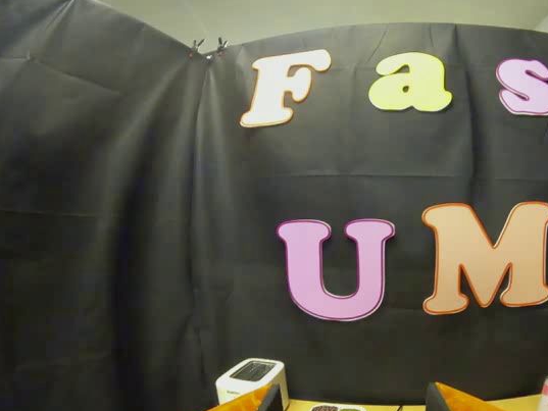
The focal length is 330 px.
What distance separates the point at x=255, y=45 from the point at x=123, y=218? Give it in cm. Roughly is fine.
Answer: 88cm
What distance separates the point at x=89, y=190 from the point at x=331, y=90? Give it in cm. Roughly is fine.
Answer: 77cm
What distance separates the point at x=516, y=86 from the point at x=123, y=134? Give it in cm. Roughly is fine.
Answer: 115cm
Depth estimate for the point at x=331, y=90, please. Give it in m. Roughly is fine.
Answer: 0.96m
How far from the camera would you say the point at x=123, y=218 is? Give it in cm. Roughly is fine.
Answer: 83cm
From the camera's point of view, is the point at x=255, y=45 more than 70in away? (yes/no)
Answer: no
